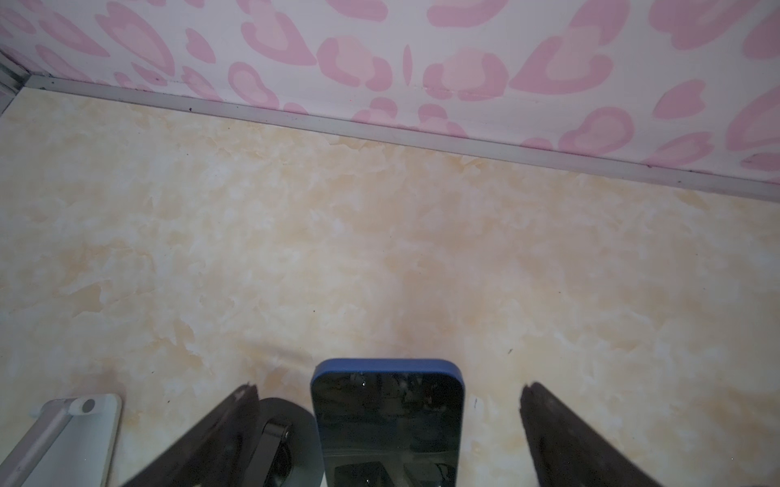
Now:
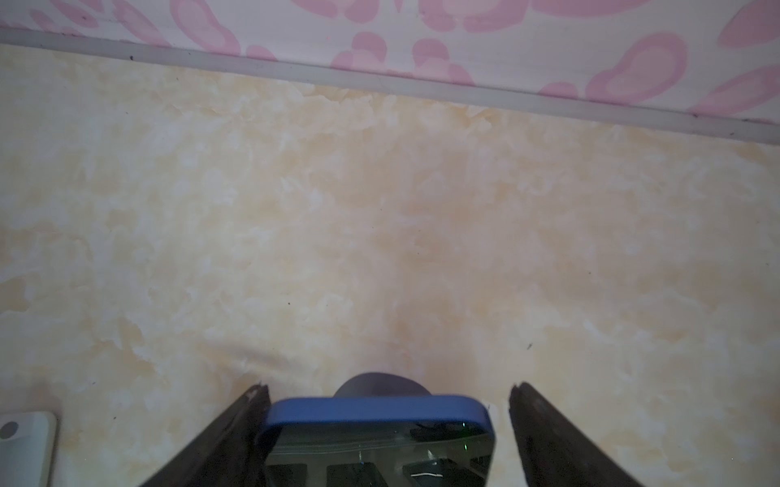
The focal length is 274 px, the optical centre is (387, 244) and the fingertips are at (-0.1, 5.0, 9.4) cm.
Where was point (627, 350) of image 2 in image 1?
[590, 356]
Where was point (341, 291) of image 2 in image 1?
[356, 302]
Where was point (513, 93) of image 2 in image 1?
[499, 145]
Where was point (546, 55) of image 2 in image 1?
[524, 118]
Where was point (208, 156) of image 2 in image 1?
[252, 190]
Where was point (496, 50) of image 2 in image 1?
[484, 114]
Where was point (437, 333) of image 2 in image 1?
[435, 338]
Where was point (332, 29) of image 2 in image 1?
[354, 94]
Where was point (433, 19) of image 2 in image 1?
[434, 91]
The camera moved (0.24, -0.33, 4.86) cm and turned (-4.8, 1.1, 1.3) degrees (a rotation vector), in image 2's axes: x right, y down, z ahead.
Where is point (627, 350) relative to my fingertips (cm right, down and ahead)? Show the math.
In image 1: (590, 356)
Lens distortion: small
With the camera's turn undone = (590, 356) rotated by (4.8, -1.1, -1.3) degrees = (578, 324)
Disparity in x = 578 - 627 = -49 px
Pixels from centre = 578 - 387 = 191 px
Depth = (focal length · move right - pixels from centre · move ahead) / disparity = (274 · 0.24 - 191 · 4.86) / (-49) = (65.76 - 928.26) / (-49) = -862.5 / (-49) = 17.6 cm
Right of the camera ≈ 15.4 cm
Down from the camera ≈ 6.4 cm
Offset = (right, down, depth) - fingertips = (15.4, 6.4, 17.6) - (-0.1, 5.0, 9.4) = (15.5, 1.4, 8.2) cm
Between the fingers? no
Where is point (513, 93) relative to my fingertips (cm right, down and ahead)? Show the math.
In image 1: (499, 145)
Lens distortion: small
With the camera's turn undone = (499, 145) rotated by (4.8, -1.1, -1.3) degrees = (494, 116)
Disparity in y = 116 - 93 = 23 px
Pixels from centre = 116 - 244 = -128 px
Depth = (focal length · move down - pixels from centre · move ahead) / disparity = (274 · (-0.33) - (-128) · 4.86) / 23 = (-90.42 - (-622.08)) / 23 = 531.66 / 23 = 23.1 cm
Right of the camera ≈ 10.6 cm
Down from the camera ≈ -11.9 cm
Offset = (right, down, depth) - fingertips = (10.6, -11.9, 23.1) - (-0.1, 5.0, 9.4) = (10.7, -16.9, 13.7) cm
Between the fingers? no
